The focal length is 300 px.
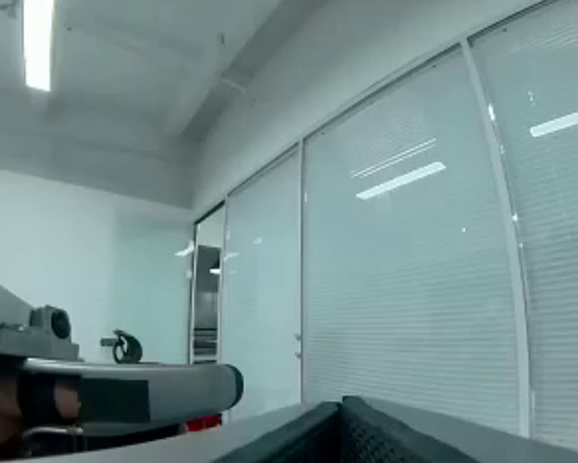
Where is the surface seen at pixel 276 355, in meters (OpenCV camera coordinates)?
(-0.090, 0.731, 1.693)

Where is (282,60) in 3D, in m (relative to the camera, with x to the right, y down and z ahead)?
(-0.092, -1.447, 2.371)

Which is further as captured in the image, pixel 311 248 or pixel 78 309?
pixel 78 309

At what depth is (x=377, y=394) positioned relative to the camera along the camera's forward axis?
1075 millimetres

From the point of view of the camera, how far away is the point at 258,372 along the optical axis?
5.977 feet

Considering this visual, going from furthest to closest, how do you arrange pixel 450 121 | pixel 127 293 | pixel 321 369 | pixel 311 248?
pixel 127 293
pixel 311 248
pixel 321 369
pixel 450 121

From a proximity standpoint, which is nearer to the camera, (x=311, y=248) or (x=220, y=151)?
(x=311, y=248)

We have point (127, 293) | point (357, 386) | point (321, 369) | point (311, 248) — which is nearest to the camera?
point (357, 386)

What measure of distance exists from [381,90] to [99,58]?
260.5 cm

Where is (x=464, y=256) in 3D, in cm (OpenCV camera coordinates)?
(59.8, 8.1, 90.7)

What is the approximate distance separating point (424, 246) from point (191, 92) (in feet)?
8.905

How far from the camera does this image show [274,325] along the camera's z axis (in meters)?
1.761

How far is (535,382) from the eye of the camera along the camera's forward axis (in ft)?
2.059

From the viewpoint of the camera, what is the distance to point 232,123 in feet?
9.713

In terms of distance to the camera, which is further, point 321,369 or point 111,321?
point 111,321

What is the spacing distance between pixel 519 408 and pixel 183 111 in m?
3.556

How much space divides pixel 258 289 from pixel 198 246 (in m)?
1.707

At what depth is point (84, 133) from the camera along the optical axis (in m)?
2.990

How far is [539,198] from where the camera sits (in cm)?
72.6

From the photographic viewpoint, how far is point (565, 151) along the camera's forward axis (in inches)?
26.42

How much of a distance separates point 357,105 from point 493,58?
0.733 meters

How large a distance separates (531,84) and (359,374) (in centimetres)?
133.9

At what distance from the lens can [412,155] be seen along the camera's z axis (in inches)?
45.91
